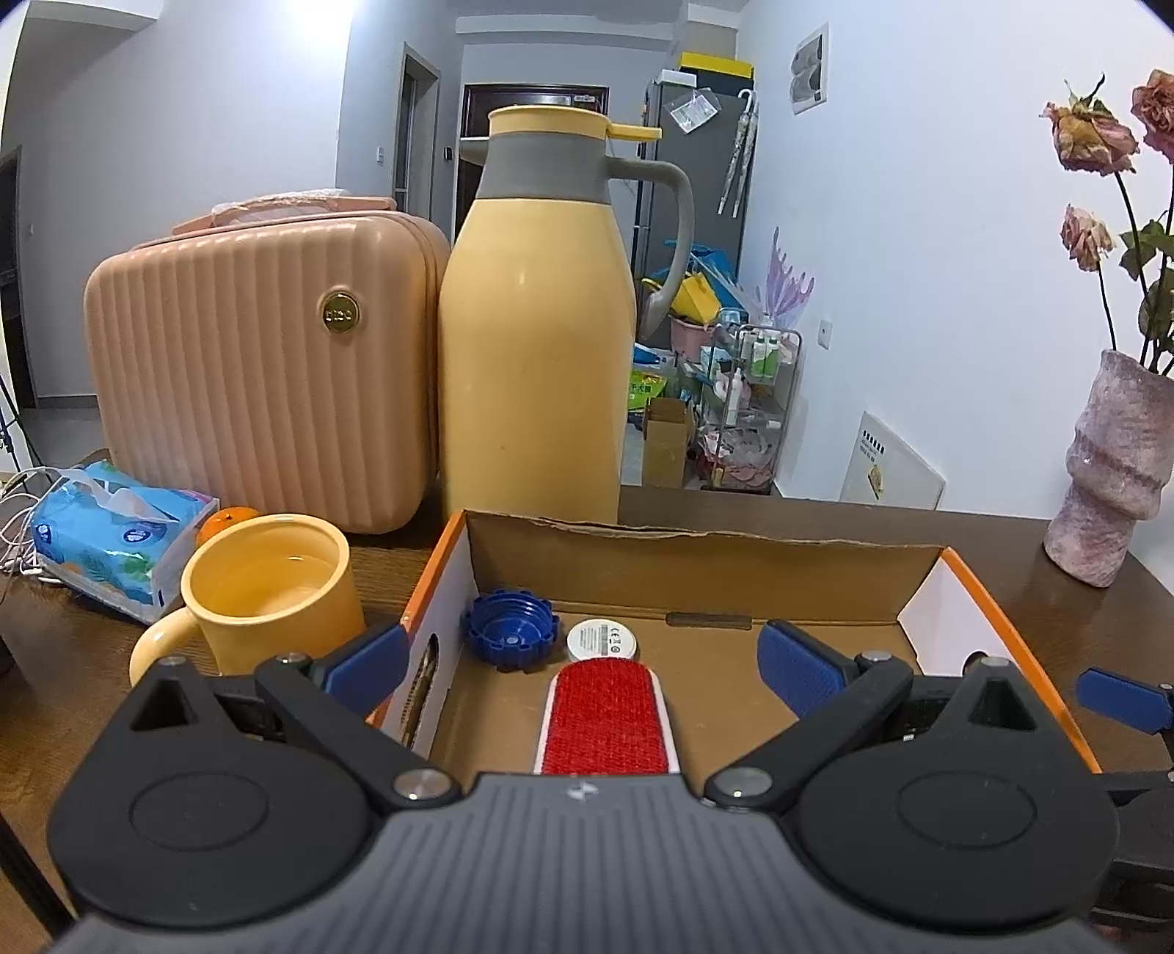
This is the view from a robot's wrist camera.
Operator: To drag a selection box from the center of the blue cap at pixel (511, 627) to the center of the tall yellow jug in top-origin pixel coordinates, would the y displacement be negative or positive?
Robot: Negative.
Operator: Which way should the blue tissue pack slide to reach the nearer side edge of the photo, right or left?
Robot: Left.
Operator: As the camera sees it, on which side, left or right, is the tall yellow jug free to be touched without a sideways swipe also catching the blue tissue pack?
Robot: Right.
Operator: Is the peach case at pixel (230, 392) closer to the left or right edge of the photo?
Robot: Left.
